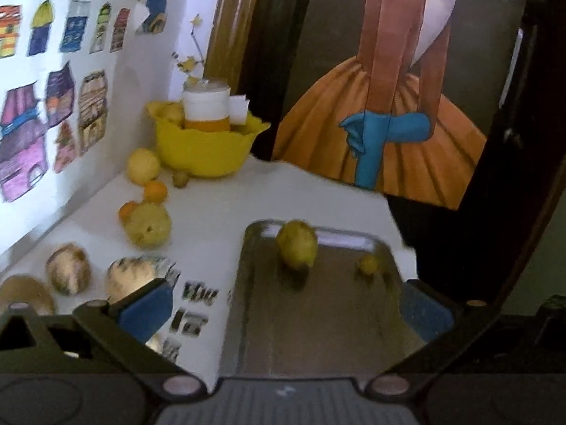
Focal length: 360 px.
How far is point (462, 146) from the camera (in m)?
0.933
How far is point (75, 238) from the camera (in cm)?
37.1
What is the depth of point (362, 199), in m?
0.694
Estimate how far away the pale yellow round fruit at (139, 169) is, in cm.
55.5
